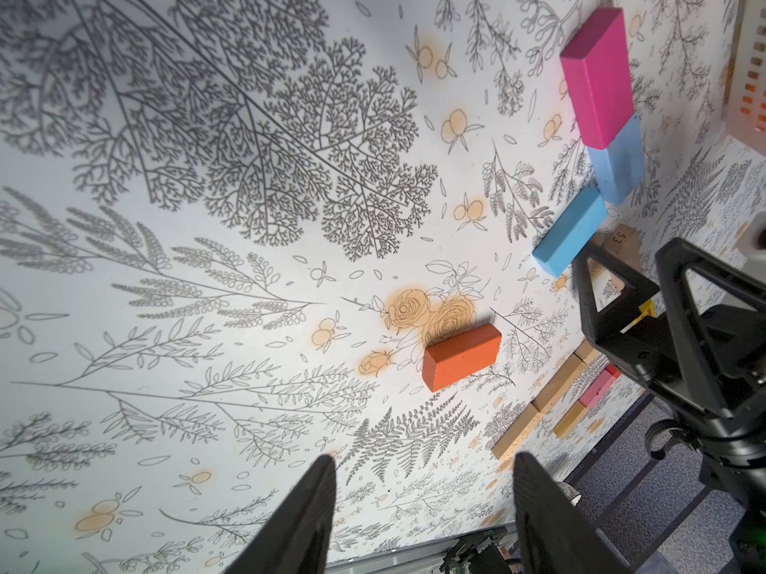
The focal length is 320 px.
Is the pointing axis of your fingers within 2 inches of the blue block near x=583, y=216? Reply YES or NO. NO.
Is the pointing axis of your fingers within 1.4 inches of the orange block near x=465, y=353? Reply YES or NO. NO.
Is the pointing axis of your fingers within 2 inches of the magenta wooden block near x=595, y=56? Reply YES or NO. NO.
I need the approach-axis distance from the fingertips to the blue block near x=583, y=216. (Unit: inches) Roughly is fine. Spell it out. Six inches.
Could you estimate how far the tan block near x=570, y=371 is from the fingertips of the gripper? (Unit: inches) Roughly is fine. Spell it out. Thirteen inches.
